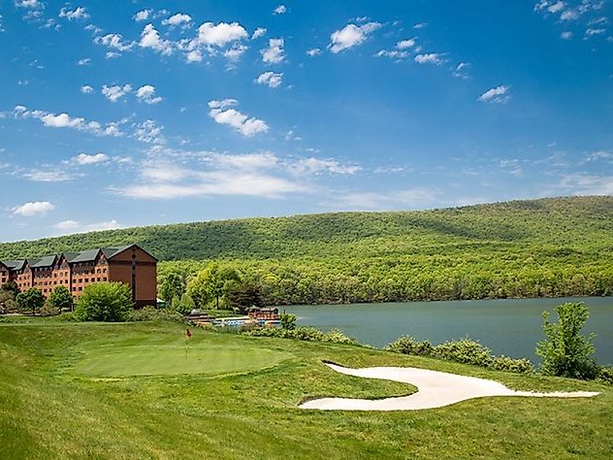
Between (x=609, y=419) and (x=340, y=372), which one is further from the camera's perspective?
(x=340, y=372)

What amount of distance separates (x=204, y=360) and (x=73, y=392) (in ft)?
50.2

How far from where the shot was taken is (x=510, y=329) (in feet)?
219

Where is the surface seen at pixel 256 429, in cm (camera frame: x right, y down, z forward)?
(-142, 565, 1727)

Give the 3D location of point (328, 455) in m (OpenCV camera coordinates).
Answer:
(0.55, 5.78, 15.72)

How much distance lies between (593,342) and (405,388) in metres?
34.0

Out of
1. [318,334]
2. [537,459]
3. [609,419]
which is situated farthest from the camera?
[318,334]

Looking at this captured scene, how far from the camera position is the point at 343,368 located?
33.0 metres

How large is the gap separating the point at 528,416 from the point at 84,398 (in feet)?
47.8

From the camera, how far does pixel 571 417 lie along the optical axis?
21.0 metres

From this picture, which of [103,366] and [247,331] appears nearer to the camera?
[103,366]

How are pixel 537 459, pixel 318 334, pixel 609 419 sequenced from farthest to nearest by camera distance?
pixel 318 334, pixel 609 419, pixel 537 459

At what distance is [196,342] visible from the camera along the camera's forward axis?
41985 millimetres

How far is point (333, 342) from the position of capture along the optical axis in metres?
46.8

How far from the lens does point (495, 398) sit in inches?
970

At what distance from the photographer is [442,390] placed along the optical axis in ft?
89.7

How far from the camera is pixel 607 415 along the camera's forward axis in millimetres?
21086

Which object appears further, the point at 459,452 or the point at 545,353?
the point at 545,353

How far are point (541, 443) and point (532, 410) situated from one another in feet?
13.1

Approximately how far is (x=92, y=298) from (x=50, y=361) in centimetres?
2885

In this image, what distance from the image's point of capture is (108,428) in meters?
13.4

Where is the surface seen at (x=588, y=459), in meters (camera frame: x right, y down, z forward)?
(7.52, 6.14, 16.80)

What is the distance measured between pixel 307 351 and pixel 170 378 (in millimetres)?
12463
